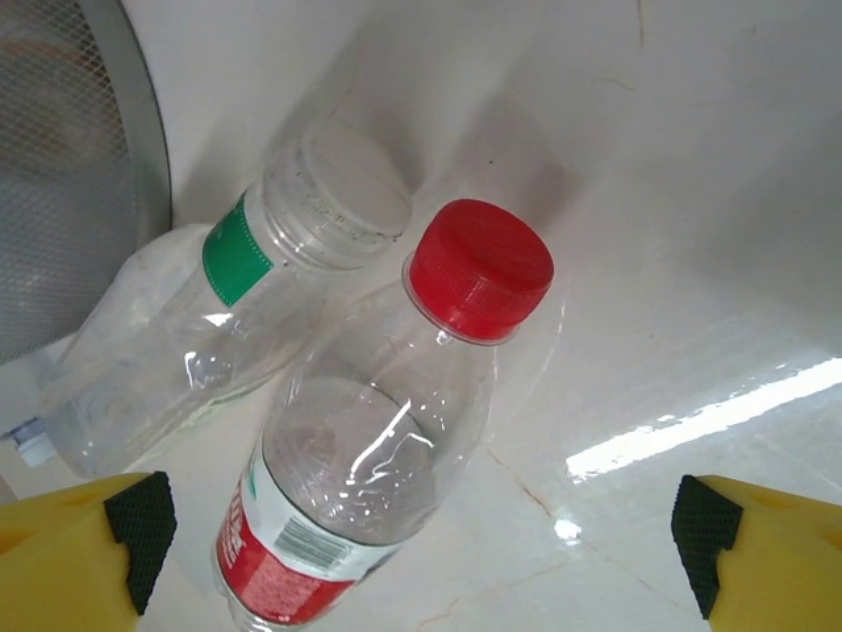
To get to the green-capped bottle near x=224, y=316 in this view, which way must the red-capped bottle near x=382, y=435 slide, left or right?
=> Left
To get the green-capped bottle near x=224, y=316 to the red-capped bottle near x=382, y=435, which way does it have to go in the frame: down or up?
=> Down
